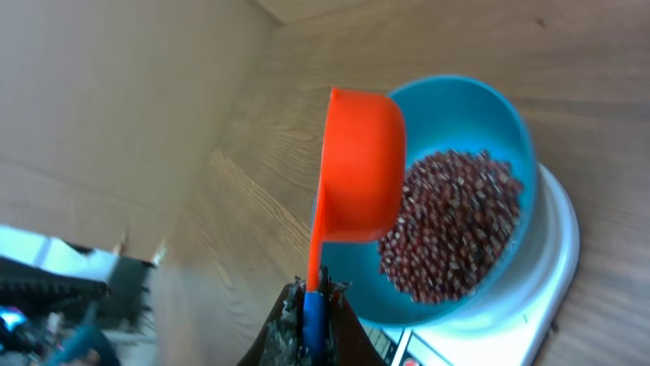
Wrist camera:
**Is the blue bowl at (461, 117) inside 9 cm of the manipulator's finger tips?**
No

**Which side of the fingers is the white scale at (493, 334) on, and how far over in cm?**
right by 11.0

**In the wrist cam view, is the white scale up or down from where the gripper points, and by how much in cm?**
down by 10.7

**remaining end effector advance to the white scale in cm?**
8.1

